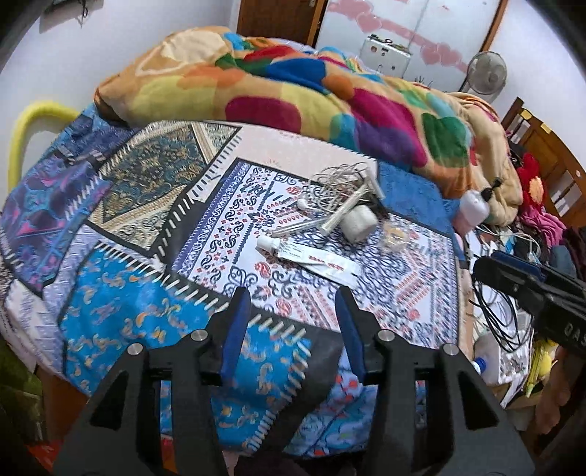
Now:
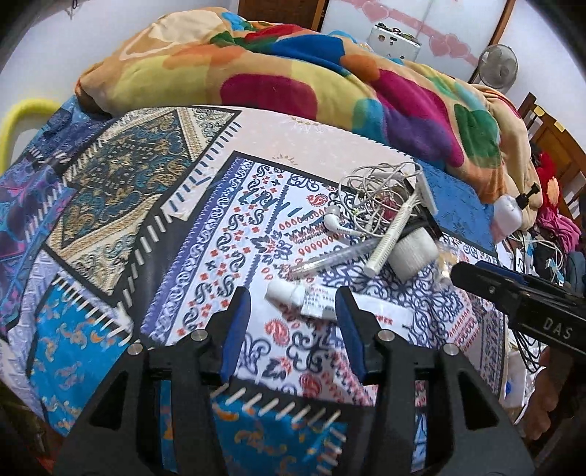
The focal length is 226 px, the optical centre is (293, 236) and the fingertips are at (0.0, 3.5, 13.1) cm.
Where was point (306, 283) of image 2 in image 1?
[283, 240]
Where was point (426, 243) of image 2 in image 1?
[365, 215]
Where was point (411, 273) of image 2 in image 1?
[355, 235]
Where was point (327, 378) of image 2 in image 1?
[295, 303]
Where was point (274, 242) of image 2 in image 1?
[262, 216]
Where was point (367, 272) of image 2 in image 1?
[326, 237]
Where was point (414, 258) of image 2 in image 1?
[356, 225]
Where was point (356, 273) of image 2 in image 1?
[318, 237]
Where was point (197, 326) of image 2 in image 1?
[210, 267]
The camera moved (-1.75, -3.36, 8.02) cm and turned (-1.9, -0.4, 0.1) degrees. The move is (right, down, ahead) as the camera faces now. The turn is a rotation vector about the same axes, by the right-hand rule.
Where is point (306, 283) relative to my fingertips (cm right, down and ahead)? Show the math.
Match in image 1: (283, 240)
Lens distortion: small
Without the rotation = (283, 240) rotated by (1.9, 0.4, -0.1) degrees = (285, 233)
Parallax in y = 233 − 283 = -50 px
Pixels from centre = 233 − 236 = -3 px
Depth = (focal length × move down − pixels from centre × move ahead) ÷ parallax = (226 × (-3.36) − (-3) × 8.02) ÷ (-50) = (-759.36 − (-24.06)) ÷ (-50) = -735.3 ÷ (-50) = 14.7 cm
Right of the camera = (x − centre x) × depth ÷ focal length = (306 − 293) × 14.7 ÷ 226 = 0.8 cm
Down from the camera = (y − centre y) × depth ÷ focal length = (283 − 236) × 14.7 ÷ 226 = 3.1 cm
Offset = (right, down, depth) − fingertips = (0.8, 3.1, 14.7) − (0.0, 3.5, 13.1) = (0.8, -0.4, 1.6) cm
Is that point where the fingertips would close? no
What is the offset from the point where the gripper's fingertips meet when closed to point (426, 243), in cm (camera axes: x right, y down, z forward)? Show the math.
Match in image 1: (365, 215)
Lens distortion: too large to triangulate
Estimated depth ≈ 13.5 cm
Right of the camera ≈ 9.1 cm
Down from the camera ≈ 0.5 cm
Offset = (right, down, depth) − fingertips = (9.1, 0.5, 13.5) − (0.0, 3.5, 13.1) = (9.1, -3.0, 0.4) cm
Is that point where the fingertips would close? no
